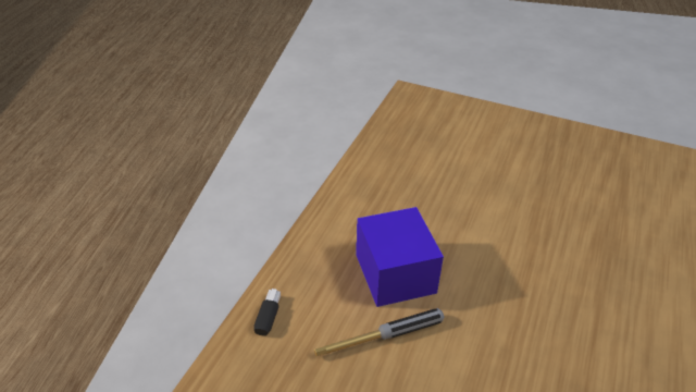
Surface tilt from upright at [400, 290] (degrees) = 0
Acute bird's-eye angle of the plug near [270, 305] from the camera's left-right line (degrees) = 79
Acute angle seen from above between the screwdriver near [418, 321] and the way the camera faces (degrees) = 69
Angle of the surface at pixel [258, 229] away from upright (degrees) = 90
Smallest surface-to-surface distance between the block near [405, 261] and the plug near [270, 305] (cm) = 9.1
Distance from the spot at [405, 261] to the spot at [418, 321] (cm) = 5.8
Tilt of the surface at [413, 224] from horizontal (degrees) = 0
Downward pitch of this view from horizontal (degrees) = 42
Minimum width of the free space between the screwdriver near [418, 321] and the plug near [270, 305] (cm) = 4.9
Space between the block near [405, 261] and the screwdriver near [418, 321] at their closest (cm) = 2.4
